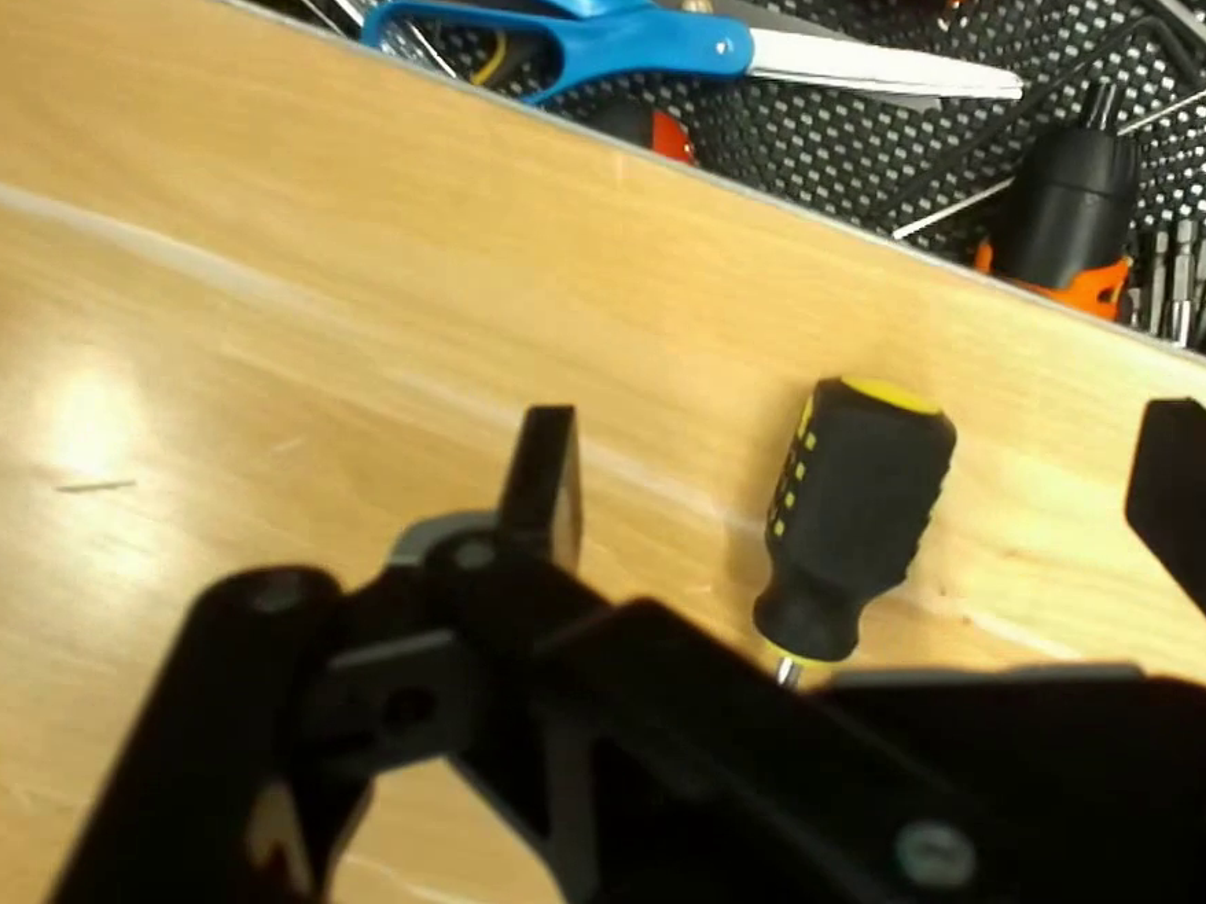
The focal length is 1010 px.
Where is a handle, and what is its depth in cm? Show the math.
Location: (860, 506)
Edges: (773, 498), (916, 551)
Apparent size = sqrt((916 - 773)**2 + (551 - 498)**2) = 153 px
Physical size ~ 3.8 cm
Depth = focal length * physical size / apparent size = 1010 * 3.8 / 153 = 25.1 cm
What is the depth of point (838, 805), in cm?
6.9
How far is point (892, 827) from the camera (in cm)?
6.8
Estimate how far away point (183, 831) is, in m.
0.072
